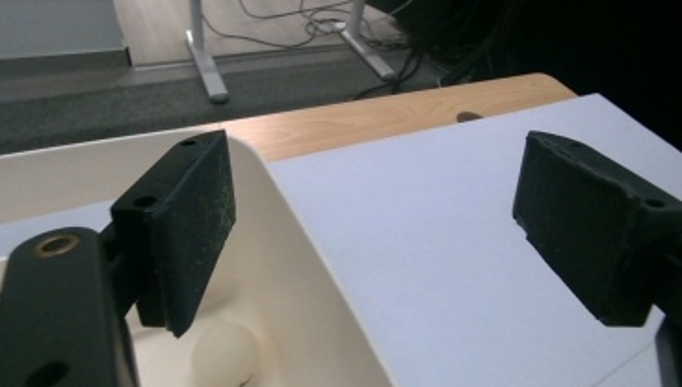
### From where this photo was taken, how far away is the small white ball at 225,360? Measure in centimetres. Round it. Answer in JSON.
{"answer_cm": 26}

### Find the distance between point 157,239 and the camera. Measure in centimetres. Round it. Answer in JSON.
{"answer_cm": 7}

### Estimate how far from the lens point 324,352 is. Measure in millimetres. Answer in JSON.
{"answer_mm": 183}

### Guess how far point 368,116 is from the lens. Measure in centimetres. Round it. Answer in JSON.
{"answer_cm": 53}

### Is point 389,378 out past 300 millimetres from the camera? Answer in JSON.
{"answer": false}

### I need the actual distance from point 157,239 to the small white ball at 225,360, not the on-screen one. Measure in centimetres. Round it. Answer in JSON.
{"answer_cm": 22}

